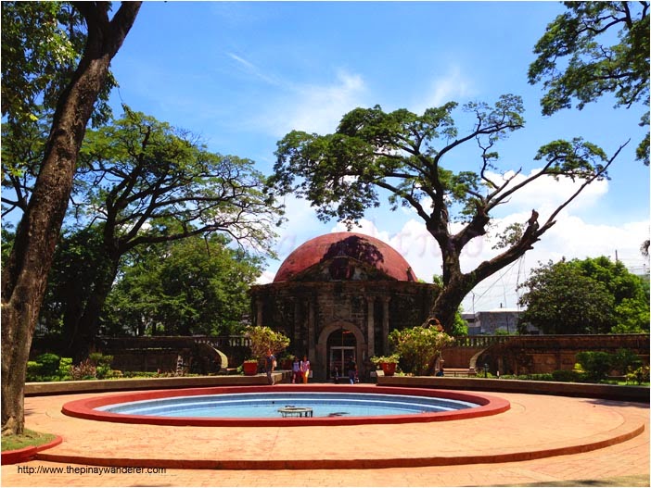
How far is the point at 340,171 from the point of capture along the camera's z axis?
27.2 metres

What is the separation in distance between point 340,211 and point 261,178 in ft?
14.6

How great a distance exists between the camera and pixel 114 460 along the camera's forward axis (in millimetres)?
7324

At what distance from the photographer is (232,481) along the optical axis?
662cm

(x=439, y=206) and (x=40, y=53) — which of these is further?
(x=439, y=206)

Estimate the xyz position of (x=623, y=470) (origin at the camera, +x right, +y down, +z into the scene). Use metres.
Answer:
(3.78, 2.88, 7.03)

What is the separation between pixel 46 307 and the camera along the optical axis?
2527 cm

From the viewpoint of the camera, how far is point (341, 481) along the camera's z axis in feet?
21.6

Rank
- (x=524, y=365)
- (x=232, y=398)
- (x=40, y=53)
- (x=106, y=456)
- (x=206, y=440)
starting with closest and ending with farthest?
(x=106, y=456)
(x=206, y=440)
(x=40, y=53)
(x=232, y=398)
(x=524, y=365)

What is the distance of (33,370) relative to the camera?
63.6 feet

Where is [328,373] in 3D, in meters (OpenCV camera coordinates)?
(0.15, 6.19, 26.41)

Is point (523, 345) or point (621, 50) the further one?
point (523, 345)

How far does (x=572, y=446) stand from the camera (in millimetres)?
8180

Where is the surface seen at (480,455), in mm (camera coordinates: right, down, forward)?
(2109, 2871, 7520)

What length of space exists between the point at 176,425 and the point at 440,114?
2010 cm

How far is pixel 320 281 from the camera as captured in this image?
26.2 m

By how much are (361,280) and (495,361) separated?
7.41 m

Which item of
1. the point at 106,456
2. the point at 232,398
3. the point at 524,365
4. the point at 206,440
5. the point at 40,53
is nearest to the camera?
the point at 106,456

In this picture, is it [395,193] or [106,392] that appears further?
[395,193]

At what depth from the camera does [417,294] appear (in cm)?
2742

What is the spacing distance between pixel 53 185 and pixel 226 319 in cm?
2811

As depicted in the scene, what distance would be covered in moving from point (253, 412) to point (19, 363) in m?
7.50

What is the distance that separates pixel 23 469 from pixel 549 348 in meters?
22.1
